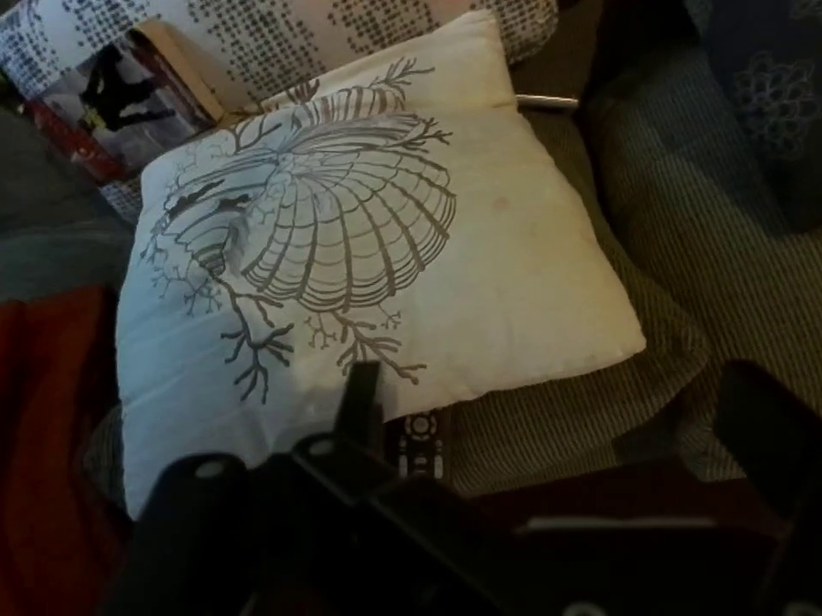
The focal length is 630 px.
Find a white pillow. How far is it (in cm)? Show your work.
Pixel: (365, 228)
Opposite edges: (118, 321), (566, 181)
Apparent size = √((566 − 118)² + (321 − 181)²) = 469 px
Real size ≈ 37.6 cm
Depth = focal length × real size ÷ apparent size = 630 × 37.6 ÷ 469 = 50.5 cm
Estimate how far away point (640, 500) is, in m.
0.666
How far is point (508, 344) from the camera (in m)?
0.447
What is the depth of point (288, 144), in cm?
55.6
